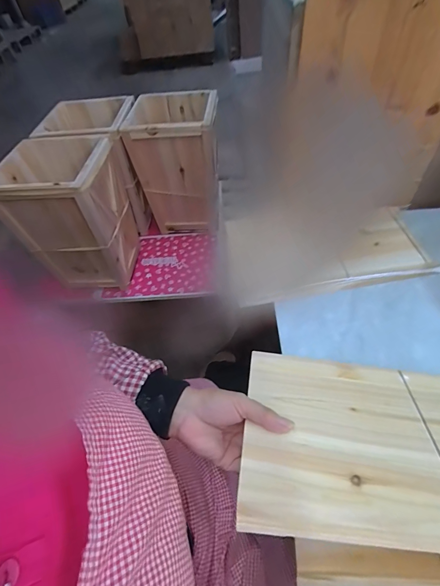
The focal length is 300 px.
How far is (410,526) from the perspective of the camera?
25.6 cm

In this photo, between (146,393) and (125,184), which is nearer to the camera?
(146,393)

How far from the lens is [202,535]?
0.380 meters

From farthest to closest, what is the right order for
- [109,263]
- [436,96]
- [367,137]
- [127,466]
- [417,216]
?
[109,263] → [417,216] → [367,137] → [436,96] → [127,466]

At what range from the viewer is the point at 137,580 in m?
0.184

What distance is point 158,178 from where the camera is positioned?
0.908 m

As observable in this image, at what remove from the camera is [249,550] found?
1.297ft

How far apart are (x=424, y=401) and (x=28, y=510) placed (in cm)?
40.8

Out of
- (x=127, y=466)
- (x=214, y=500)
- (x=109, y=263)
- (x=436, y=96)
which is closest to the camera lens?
(x=127, y=466)

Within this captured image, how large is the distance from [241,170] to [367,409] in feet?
5.642

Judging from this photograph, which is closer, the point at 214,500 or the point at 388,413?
the point at 388,413

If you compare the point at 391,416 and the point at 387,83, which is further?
the point at 387,83

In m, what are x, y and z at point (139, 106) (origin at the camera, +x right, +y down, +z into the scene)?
(-0.243, -0.559, 0.894)

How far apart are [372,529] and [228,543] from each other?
233 mm

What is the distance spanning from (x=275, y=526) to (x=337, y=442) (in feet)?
0.352

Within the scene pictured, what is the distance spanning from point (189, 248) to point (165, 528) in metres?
0.879

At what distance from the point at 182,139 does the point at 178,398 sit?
2.269 feet

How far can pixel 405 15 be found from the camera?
417mm

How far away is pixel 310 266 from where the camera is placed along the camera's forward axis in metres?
1.055

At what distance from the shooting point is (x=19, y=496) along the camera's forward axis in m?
0.164

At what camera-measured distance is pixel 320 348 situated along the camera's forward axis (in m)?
0.480

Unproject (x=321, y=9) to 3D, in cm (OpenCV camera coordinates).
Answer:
(13.8, -38.7, 40.6)

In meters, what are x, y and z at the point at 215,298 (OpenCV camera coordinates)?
(-0.018, 0.022, 1.182)
